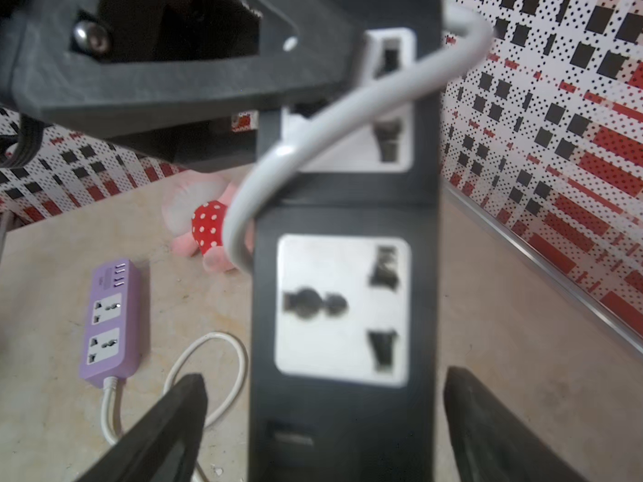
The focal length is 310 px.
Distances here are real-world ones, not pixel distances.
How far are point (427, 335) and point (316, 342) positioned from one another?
0.027 m

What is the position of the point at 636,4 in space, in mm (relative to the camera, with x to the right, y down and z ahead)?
(304, -213, 284)

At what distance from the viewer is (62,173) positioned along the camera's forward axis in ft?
1.915

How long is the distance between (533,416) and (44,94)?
444mm

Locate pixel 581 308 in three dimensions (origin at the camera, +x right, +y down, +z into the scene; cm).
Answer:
(34.5, 8.3, 41.2)

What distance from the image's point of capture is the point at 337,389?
0.254 ft

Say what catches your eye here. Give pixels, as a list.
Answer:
- cord (337, 111)

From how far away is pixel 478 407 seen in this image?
0.263 feet

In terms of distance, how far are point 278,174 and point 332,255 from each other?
0.90 inches

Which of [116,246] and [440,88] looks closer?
[440,88]

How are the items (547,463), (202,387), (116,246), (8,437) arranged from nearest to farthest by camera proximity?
(547,463), (202,387), (8,437), (116,246)

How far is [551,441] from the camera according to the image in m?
0.322

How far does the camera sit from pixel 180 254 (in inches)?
18.58

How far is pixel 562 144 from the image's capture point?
1.314ft

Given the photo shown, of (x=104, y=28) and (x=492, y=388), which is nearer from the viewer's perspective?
(x=104, y=28)

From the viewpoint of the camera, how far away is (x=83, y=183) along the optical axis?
24.06 inches

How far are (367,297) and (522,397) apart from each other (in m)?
0.374

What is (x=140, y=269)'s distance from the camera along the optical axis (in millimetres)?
480
